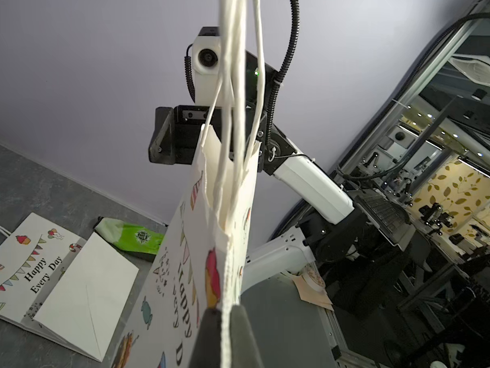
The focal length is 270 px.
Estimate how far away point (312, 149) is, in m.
0.785
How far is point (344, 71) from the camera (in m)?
0.700
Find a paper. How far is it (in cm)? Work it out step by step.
Position in the image: (308, 295)
Edges: (294, 283), (333, 307)
Size in pixels = sqrt((333 - 294)^2 + (307 - 283)^2) = 46 px
Actual size: about 17.1 cm
Distance from the camera = focal length * actual size / size in pixels = 270 * 17.1 / 46 = 100.4 cm
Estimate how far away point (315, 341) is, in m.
0.808
